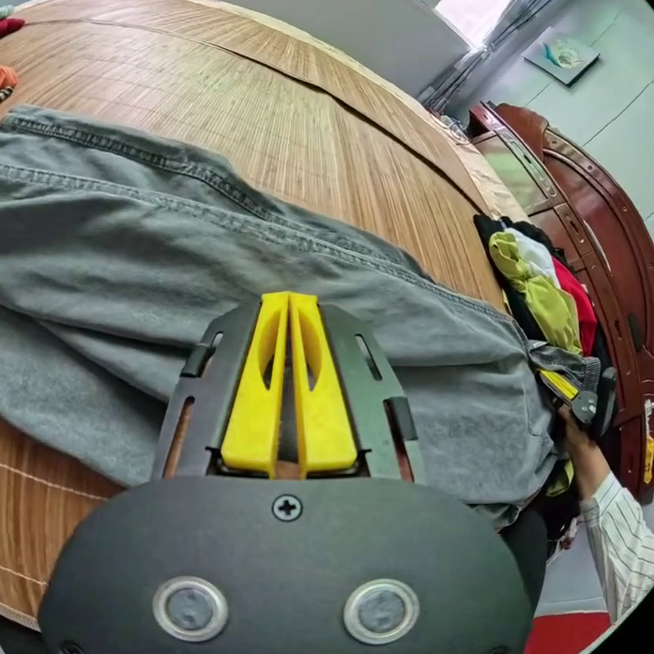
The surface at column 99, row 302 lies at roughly 12.3 cm from the camera.
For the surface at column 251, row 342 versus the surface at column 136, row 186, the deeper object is the surface at column 136, row 186.
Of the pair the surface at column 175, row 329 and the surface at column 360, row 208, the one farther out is the surface at column 360, row 208.
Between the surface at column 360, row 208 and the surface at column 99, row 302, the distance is 32.2 cm.
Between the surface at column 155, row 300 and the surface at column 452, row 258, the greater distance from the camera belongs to the surface at column 452, row 258.
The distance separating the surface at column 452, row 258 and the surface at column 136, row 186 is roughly 49.8 cm.
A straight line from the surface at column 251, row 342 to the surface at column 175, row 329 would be 8.7 cm long.
